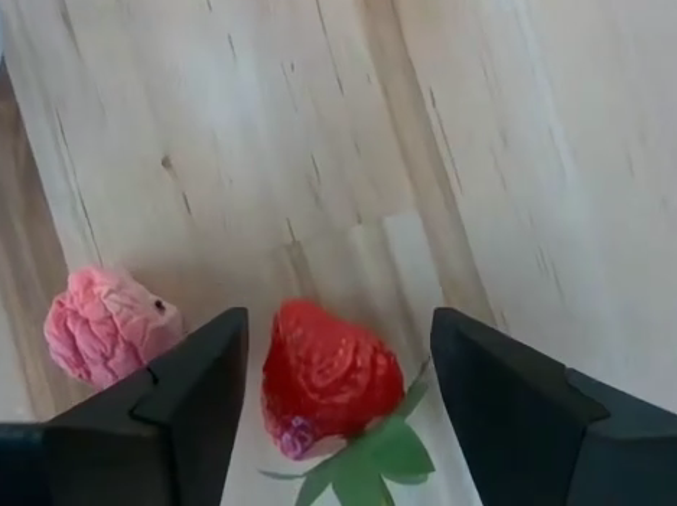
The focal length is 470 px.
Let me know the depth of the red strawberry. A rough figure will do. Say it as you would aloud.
nine centimetres
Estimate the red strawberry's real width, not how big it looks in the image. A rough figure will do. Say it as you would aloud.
three centimetres
